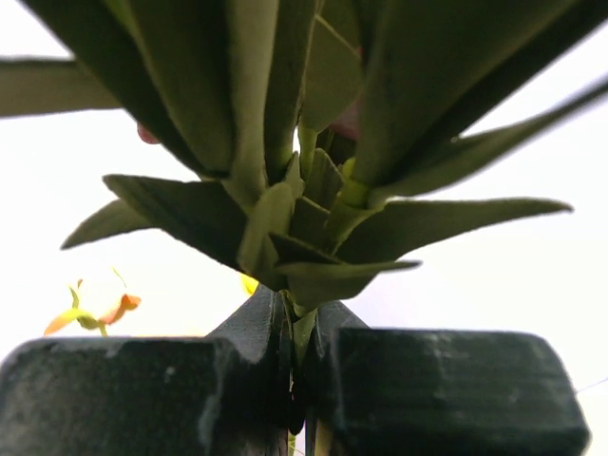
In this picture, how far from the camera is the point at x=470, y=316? about 25 inches
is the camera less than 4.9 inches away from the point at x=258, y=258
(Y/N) Y
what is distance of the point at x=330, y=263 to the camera about 3 inches
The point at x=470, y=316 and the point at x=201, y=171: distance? about 26 inches
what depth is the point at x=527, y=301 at about 25 inches
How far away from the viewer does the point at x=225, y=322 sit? about 4 inches
